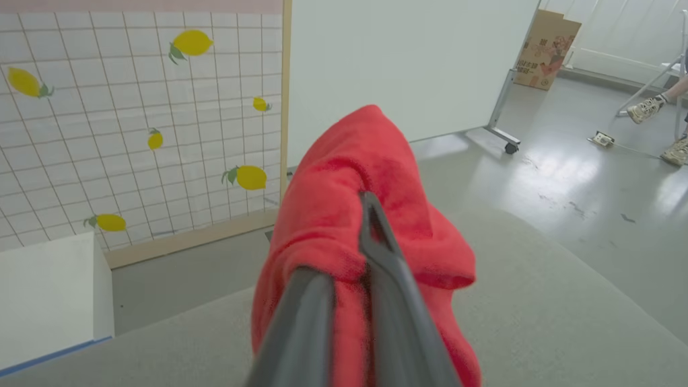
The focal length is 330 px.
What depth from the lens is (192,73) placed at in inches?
25.71

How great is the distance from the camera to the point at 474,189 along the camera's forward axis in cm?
139.4

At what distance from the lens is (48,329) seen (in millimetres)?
567

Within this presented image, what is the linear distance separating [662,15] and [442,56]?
2717 millimetres

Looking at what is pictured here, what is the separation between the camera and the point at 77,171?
650 mm

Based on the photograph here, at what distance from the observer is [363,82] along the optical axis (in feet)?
3.686

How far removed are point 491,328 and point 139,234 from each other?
80.9 cm

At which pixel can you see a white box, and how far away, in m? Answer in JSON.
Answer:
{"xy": [23, 307], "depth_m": 0.588}

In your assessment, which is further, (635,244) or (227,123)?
(635,244)

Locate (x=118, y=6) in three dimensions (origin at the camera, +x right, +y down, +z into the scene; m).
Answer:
(-0.386, -0.321, 0.527)

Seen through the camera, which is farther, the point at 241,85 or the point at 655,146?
the point at 655,146

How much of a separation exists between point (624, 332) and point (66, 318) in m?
0.935

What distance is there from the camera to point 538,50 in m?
2.354

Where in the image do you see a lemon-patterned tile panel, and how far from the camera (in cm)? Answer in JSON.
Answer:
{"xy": [76, 118], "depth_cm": 59.2}

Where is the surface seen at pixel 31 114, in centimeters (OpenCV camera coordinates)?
(-55.9, -14.1, 55.1)

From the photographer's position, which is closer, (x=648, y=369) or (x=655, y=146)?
(x=648, y=369)

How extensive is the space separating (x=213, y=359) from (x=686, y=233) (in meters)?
1.806

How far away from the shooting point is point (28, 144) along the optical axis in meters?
0.574

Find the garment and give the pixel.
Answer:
[345, 172]

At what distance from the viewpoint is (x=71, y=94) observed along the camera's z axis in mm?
566
